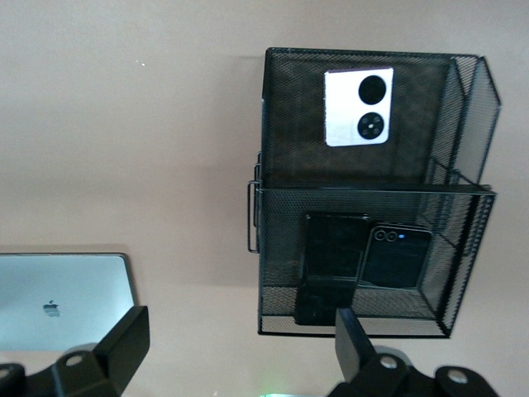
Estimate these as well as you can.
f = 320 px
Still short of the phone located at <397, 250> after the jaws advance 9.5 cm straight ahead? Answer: Yes.
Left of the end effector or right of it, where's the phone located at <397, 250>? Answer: Hmm, right.
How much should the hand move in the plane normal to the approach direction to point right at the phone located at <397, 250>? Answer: It's 16.4 cm right and 2.2 cm down.
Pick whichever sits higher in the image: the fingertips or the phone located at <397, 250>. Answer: The phone located at <397, 250> is higher in the image.
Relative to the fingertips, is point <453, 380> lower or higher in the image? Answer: Point <453, 380> is lower in the image.
